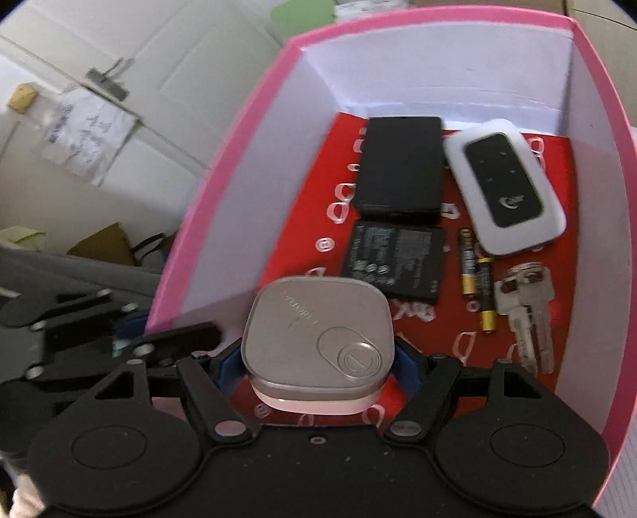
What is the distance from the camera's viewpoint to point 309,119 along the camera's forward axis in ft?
0.694

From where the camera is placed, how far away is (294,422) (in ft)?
0.493

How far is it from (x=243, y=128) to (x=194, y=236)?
0.075 metres

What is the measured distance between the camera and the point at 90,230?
856 millimetres

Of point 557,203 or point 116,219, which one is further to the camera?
point 116,219

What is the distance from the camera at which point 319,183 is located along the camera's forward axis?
211 mm

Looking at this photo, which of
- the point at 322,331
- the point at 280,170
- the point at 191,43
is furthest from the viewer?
the point at 191,43

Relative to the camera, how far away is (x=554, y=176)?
13.4 centimetres

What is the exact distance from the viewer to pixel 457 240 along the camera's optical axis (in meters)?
0.162

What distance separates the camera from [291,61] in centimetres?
18.2

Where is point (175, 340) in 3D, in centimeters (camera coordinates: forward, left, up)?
(14.3, 7.5, -3.4)

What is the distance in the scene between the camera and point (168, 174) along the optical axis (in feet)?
3.430

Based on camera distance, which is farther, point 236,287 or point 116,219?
point 116,219

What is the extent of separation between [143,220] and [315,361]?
1165 mm

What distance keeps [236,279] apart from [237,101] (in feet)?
4.335

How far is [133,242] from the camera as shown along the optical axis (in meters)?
1.012

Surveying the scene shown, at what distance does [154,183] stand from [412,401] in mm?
1218

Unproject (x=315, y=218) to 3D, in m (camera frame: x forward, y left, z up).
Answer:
(0.205, 0.000, 0.040)

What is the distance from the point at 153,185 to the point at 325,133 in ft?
3.424

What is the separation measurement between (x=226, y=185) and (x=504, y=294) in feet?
0.564

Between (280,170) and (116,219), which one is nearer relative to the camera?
(280,170)

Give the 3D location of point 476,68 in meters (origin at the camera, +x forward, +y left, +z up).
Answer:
(0.146, -0.111, 0.144)

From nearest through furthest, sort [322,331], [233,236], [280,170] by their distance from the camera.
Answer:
1. [322,331]
2. [233,236]
3. [280,170]
